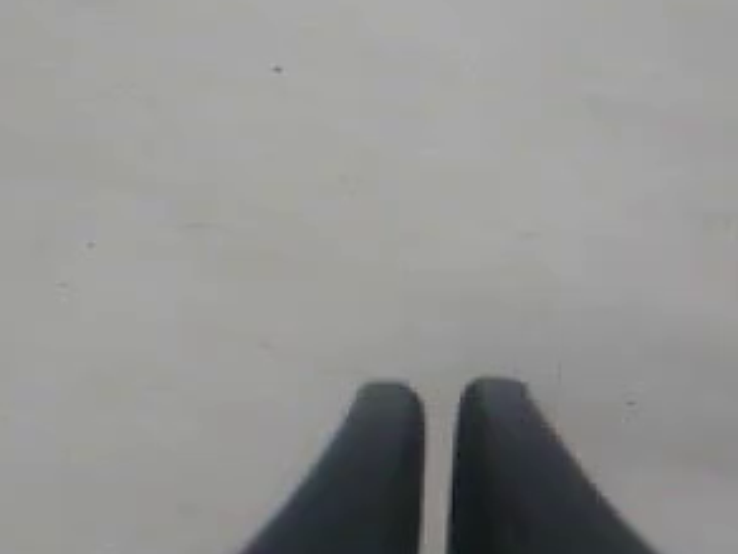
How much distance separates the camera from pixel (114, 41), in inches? 18.9 in.
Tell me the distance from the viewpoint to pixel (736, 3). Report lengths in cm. 64.2 cm.
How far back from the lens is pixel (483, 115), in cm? 49.9 cm.
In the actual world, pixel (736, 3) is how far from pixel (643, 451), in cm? 35.4 cm.
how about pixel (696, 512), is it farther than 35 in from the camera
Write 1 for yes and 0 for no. 0
